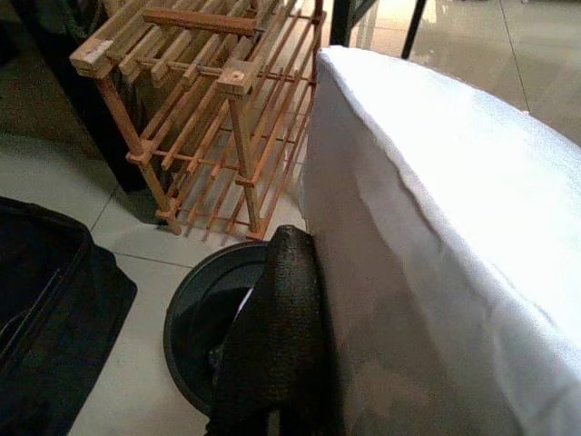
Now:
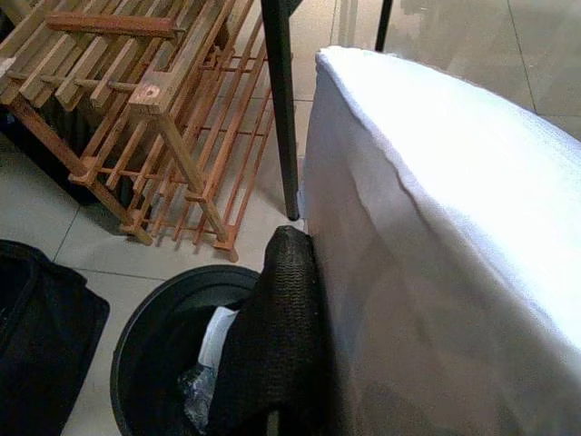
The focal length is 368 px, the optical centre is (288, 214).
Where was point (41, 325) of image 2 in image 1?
[84, 291]
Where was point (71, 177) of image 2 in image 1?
[128, 156]
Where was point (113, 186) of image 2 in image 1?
[166, 167]
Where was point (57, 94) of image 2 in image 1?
[153, 72]
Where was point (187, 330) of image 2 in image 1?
[222, 306]
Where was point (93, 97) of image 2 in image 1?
[185, 75]
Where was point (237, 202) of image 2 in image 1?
[264, 200]
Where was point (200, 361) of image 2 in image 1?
hidden
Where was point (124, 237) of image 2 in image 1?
[155, 226]
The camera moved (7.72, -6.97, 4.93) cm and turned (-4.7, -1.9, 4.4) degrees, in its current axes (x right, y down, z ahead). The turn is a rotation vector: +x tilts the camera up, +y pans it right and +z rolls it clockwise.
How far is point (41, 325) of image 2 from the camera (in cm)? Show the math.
In image 1: (84, 291)
Lens distortion: small
Corrected for the turn = (84, 291) rotated by (4.7, 1.9, -4.4) degrees = (108, 273)
Disparity in x = 108 - 41 = 67 px
Pixels from centre = 108 - 288 = -180 px
Depth = (focal length * move right - pixels from centre * move ahead) / disparity = (368 * 7.72 - (-180) * 4.93) / 67 = (2840.96 - (-887.4)) / 67 = 3728.36 / 67 = 55.6 cm
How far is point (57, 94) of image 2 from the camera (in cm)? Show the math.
In image 1: (153, 72)
Lens distortion: small
Corrected for the turn = (153, 72) rotated by (4.7, 1.9, -4.4) degrees = (150, 49)
Disparity in x = 150 - 57 = 93 px
Pixels from centre = 150 - 288 = -138 px
Depth = (focal length * move right - pixels from centre * move ahead) / disparity = (368 * 7.72 - (-138) * 4.93) / 93 = (2840.96 - (-680.34)) / 93 = 3521.3 / 93 = 37.9 cm
